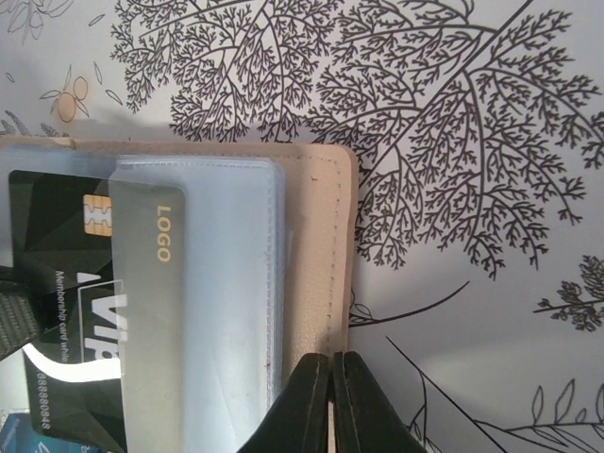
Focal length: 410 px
How far from the point at (555, 426) is the point at (75, 30)? Report lengths in centimetres.
=> 18.0 cm.
How far is the point at (30, 59) from me, looking through this camera? Report lengths in centimetres.
=> 16.3 cm.
distance from camera to the point at (64, 40)? Report lengths in centimetres.
=> 15.0 cm.
the point at (555, 426) further than 3 cm from cam
Yes or no?
=> Yes.
Is the point at (461, 234) more in the foreground than the point at (2, 292)? Yes or no?
=> Yes.
Work out whether the point at (75, 30) or the point at (335, 336) is the more distant one.
=> The point at (75, 30).
The point at (2, 292) from the point at (64, 40), distance? Report lengths in centimetres.
=> 9.1 cm.
